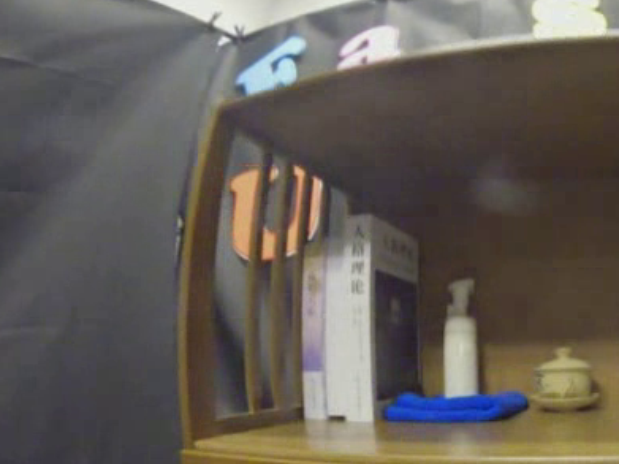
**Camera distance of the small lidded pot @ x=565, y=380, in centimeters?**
50.3 cm

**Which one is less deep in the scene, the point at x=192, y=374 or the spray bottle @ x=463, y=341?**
the point at x=192, y=374

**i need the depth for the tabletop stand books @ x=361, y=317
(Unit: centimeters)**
57.8 cm

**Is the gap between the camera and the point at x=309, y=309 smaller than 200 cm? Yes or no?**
yes

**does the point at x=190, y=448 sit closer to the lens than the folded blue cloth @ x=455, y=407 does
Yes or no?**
yes

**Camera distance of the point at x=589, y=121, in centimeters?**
49.1 cm

